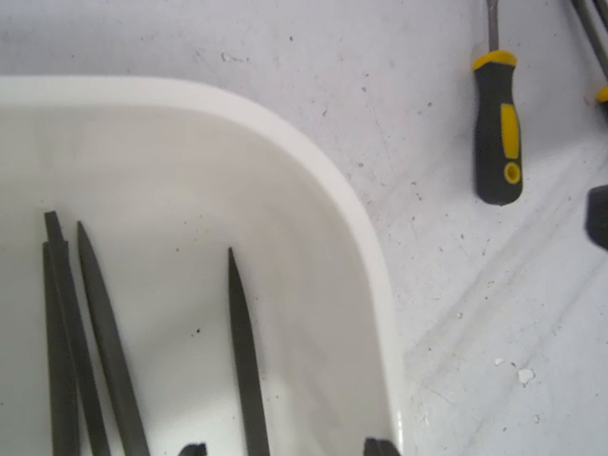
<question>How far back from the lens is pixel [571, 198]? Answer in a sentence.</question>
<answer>It's about 0.213 meters away.</answer>
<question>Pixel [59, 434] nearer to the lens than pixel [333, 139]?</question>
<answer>yes</answer>
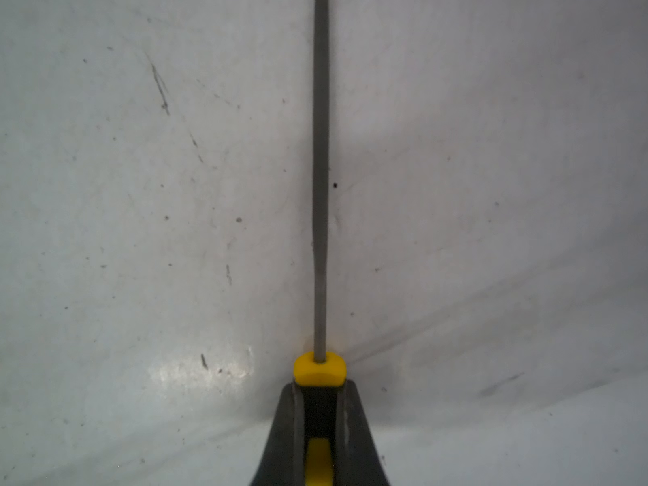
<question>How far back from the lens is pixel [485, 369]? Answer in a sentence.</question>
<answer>It's about 0.097 meters away.</answer>
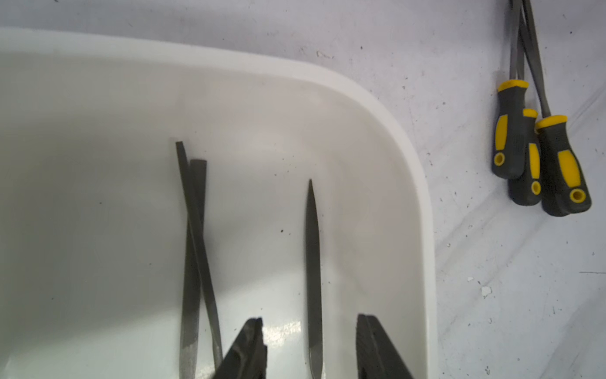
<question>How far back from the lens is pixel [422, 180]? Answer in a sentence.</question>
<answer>It's about 0.103 meters away.</answer>
